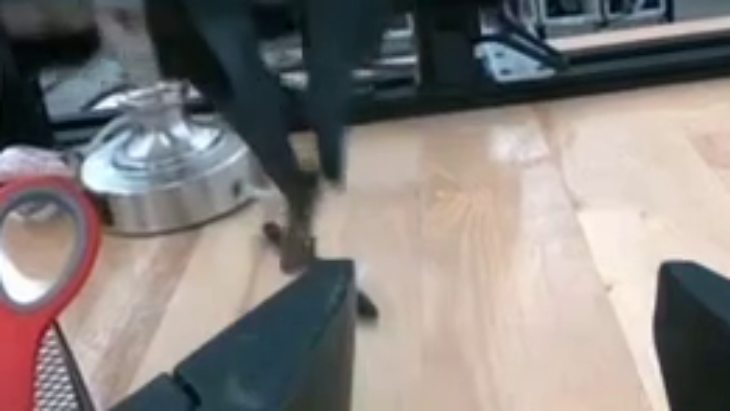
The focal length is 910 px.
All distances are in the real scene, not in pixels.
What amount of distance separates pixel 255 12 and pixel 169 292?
27.6 cm

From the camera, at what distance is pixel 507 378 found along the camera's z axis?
1.312 feet

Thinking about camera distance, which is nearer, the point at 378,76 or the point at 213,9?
the point at 213,9

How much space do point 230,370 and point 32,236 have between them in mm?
587

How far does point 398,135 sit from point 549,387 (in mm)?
335

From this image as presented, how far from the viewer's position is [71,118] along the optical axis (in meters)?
0.785

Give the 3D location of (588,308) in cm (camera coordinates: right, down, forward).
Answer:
(10.9, 5.0, 43.9)

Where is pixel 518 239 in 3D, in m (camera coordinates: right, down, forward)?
(0.088, 0.018, 0.513)

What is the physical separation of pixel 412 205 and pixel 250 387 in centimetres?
50.7

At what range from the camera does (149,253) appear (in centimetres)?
57.4

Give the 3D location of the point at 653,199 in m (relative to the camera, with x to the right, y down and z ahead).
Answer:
(0.171, -0.004, 0.529)

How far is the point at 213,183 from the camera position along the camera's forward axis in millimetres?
600

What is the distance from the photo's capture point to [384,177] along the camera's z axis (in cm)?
62.3

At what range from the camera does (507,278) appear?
477 millimetres

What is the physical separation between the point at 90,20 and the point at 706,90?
0.520 meters

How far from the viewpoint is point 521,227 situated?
527 mm

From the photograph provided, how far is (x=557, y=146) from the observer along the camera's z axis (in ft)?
2.057

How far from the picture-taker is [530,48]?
2.451 feet

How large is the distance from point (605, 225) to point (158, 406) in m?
0.469
